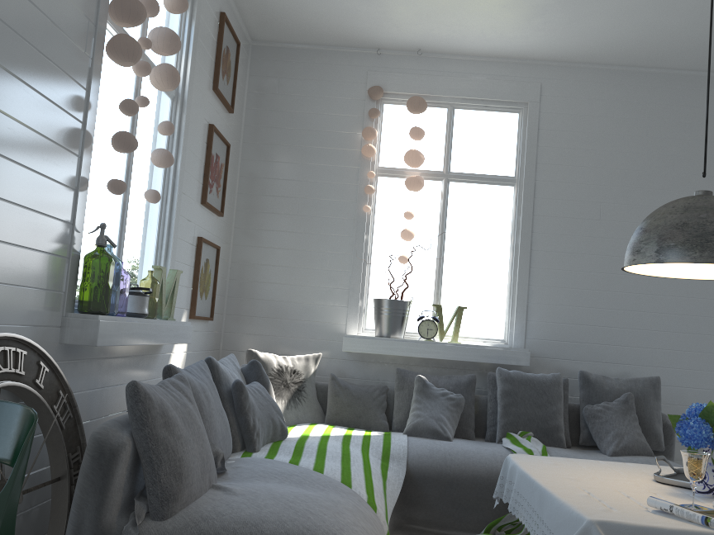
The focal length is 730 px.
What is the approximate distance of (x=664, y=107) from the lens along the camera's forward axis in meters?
6.17

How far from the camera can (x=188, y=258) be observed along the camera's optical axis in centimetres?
501

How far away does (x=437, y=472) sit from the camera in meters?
4.63

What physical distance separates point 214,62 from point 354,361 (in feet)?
8.49

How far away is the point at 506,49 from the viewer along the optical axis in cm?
606

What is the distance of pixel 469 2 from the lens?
5285 millimetres

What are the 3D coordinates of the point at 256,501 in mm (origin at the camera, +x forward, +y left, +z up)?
(2857, 391, -914)

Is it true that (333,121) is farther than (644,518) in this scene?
Yes

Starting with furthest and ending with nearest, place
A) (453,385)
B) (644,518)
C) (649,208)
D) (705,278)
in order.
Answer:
(649,208) → (453,385) → (705,278) → (644,518)

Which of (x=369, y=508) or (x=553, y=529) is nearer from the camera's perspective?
(x=553, y=529)

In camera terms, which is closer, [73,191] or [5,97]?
[5,97]

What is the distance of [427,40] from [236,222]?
7.19ft

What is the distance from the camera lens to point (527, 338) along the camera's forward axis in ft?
19.8

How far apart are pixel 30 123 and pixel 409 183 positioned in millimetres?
3662

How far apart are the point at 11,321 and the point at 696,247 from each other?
2.55 metres

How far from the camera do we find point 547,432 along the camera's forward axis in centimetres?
526

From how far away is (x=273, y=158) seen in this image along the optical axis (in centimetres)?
628

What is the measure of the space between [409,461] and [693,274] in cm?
224

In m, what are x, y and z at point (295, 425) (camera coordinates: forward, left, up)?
(5.24, 0.44, -1.13)

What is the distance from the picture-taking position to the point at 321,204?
6.22m

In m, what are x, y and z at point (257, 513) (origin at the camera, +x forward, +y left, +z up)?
(2.72, 0.37, -0.91)

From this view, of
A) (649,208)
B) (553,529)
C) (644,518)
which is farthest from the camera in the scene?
(649,208)

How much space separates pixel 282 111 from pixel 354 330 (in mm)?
1984
